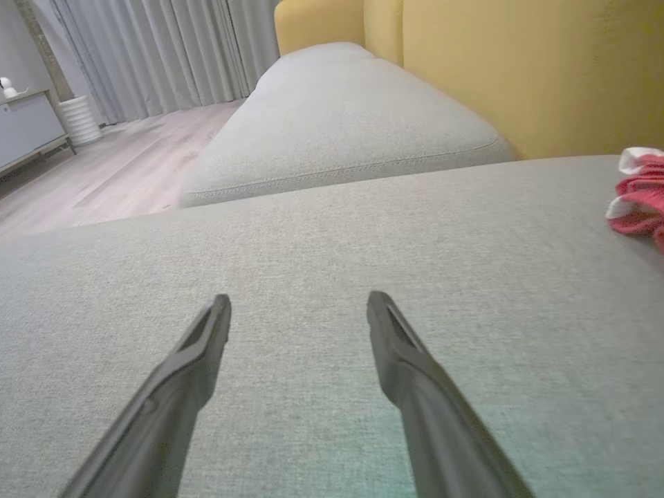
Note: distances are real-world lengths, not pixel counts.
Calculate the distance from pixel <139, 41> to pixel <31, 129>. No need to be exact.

about 151 cm

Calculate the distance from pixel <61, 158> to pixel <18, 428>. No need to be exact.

about 323 cm

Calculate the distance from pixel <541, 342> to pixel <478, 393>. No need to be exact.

about 4 cm

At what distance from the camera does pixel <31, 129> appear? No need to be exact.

about 215 cm

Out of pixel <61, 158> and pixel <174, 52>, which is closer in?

pixel <61, 158>

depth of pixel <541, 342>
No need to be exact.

about 17 cm

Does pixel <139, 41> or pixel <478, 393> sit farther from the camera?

pixel <139, 41>

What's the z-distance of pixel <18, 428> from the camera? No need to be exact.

about 15 cm

